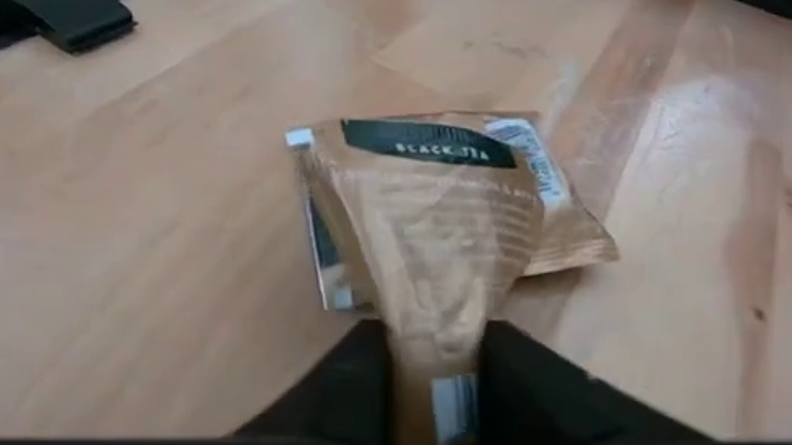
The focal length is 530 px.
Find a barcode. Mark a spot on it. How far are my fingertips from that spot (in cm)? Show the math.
Where the fingertips would meet: at (428, 330), depth ≈ 10.9 cm
Barcode: at (456, 414), depth ≈ 8.7 cm
Forward = object depth − fingertip depth = 8.7 − 10.9 = -2.2 cm
Right of the fingertips ≈ 0.3 cm
Down from the fingertips ≈ 1.0 cm
Straight-line distance = √(forward² + right² + down²) = √((-2.2)² + 0.3² + 1.0²) = 2.4 cm
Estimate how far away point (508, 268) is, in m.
0.100
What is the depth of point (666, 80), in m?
0.178
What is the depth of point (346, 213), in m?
0.099
